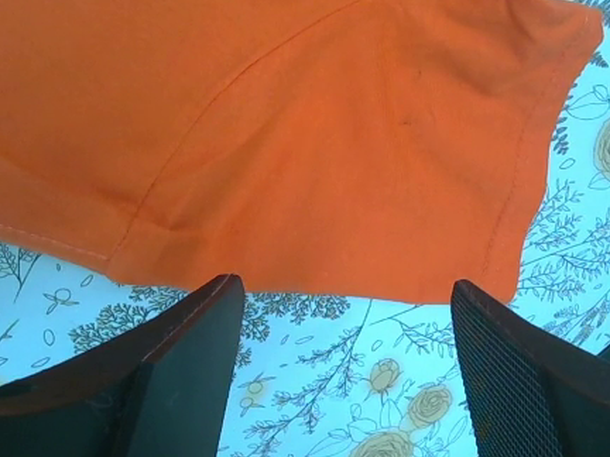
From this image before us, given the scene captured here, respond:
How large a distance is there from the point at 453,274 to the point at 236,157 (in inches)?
4.94

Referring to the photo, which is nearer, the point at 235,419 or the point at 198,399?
the point at 198,399

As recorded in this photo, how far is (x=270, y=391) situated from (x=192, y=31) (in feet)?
0.552

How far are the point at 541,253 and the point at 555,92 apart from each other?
87 millimetres

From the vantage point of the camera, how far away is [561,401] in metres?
0.071

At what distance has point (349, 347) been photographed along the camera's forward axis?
0.275 m

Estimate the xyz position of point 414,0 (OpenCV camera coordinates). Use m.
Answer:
(0.043, -0.090, 0.213)

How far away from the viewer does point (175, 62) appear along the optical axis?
7.91 inches

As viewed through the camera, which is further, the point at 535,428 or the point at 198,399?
the point at 198,399

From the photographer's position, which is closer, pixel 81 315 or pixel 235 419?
pixel 81 315

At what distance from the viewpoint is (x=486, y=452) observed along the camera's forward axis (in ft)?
0.356

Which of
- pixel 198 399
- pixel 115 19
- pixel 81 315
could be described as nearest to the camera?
pixel 198 399

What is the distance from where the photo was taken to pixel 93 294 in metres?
0.231

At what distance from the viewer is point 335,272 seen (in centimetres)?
25.4

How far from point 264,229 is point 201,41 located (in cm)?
7.8

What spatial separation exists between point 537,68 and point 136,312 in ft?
0.662

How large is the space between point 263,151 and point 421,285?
0.347ft

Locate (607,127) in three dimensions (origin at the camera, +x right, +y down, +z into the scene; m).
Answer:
(0.153, -0.051, 0.268)

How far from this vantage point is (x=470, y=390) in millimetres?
123

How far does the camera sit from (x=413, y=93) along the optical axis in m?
0.232

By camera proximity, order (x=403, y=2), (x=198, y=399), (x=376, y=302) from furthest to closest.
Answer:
1. (x=376, y=302)
2. (x=403, y=2)
3. (x=198, y=399)

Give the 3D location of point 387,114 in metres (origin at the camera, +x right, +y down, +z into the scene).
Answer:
(0.035, -0.048, 0.232)

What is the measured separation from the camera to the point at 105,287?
23.1cm
